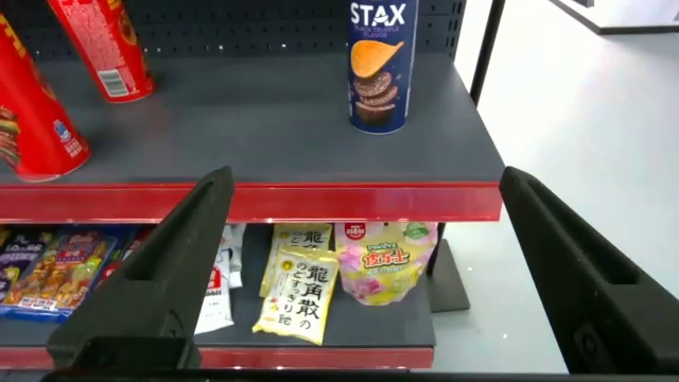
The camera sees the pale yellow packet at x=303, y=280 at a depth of 72.4 cm.
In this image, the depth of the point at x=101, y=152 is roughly 37.2 cm.
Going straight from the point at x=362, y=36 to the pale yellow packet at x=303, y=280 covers 53.0 cm.
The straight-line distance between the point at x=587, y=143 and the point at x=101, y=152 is 221.7 cm.
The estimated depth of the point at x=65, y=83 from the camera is 50.0 cm.
